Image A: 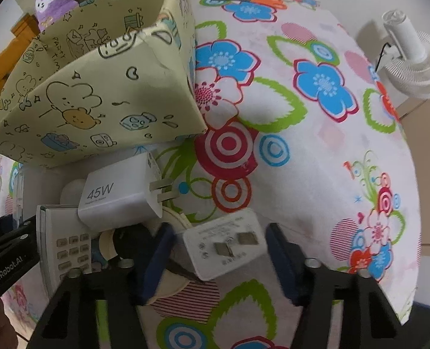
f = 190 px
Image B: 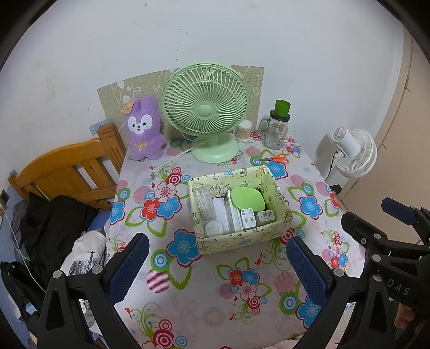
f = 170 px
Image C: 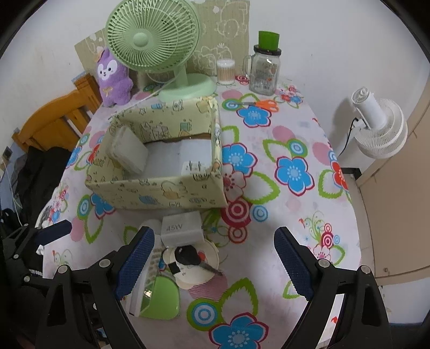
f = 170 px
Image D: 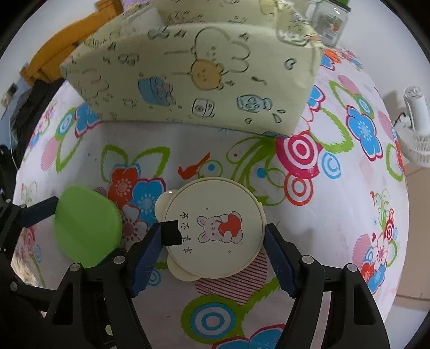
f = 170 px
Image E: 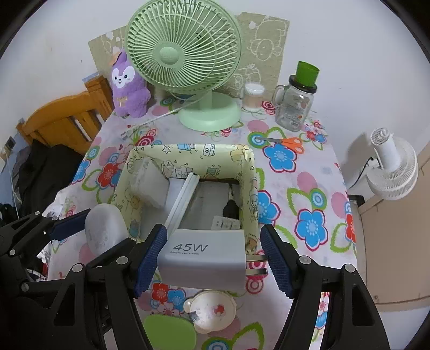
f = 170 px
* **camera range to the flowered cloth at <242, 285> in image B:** 31.2 cm
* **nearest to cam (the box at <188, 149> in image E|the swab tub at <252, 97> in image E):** The box
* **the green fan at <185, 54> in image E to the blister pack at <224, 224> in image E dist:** 26.5 cm
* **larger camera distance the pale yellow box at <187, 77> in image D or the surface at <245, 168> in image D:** The surface at <245, 168> in image D
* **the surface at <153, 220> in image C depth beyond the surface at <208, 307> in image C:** 5.1 cm
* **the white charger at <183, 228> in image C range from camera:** 21.5 cm
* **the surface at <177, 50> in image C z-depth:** 24.6 cm
